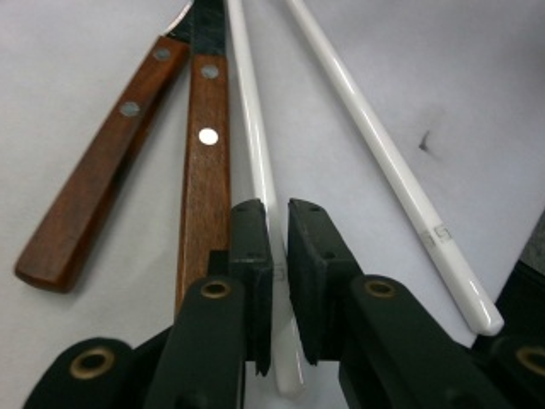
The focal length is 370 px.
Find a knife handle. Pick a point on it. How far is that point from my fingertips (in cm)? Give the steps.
Where the fingertips would meet: pixel (276, 229), depth ≈ 11.4 cm
Knife handle: pixel (205, 161), depth ≈ 11.6 cm
Forward = object depth - fingertip depth = 11.6 - 11.4 = 0.2 cm
Right of the fingertips ≈ -2.2 cm
Down from the fingertips ≈ -2.1 cm
Distance = sqrt(forward^2 + right^2 + down^2) = sqrt(0.2^2 + (-2.2)^2 + (-2.1)^2) = 3.0 cm
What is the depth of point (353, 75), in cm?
14.9
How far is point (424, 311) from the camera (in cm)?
6.1
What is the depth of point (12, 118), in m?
0.132
